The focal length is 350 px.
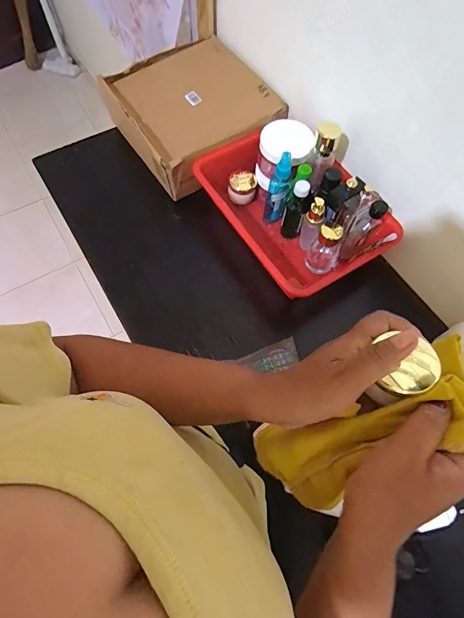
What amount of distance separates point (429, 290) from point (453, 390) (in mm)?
360

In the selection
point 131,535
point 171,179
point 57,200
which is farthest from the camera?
point 57,200

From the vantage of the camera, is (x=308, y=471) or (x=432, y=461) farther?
(x=308, y=471)

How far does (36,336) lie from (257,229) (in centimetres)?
46.2

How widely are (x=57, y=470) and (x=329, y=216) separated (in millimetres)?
514

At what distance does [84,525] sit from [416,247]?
559 millimetres

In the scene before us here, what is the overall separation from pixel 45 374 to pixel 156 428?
0.307 ft

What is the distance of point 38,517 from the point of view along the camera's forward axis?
149mm

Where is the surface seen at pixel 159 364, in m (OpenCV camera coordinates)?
(-0.067, 0.051, 0.326)

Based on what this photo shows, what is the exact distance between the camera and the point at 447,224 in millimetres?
510

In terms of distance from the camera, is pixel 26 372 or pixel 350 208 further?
pixel 350 208

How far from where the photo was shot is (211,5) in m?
0.730

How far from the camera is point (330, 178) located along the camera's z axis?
0.542 meters

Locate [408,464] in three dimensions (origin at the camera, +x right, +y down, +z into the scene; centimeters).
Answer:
(11.5, 10.1, 23.1)

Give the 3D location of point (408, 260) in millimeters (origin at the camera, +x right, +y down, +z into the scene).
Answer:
(281, -77, 562)

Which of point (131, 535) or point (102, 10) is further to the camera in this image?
point (102, 10)

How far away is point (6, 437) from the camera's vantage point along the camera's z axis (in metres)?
0.167

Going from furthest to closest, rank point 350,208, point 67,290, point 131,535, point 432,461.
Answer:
point 67,290, point 350,208, point 432,461, point 131,535

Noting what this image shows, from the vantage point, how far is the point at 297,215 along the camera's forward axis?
0.607m

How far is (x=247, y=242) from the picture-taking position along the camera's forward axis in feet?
2.170

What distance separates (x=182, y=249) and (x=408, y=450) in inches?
21.46

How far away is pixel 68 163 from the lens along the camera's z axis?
0.721 m

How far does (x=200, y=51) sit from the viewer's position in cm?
73.7
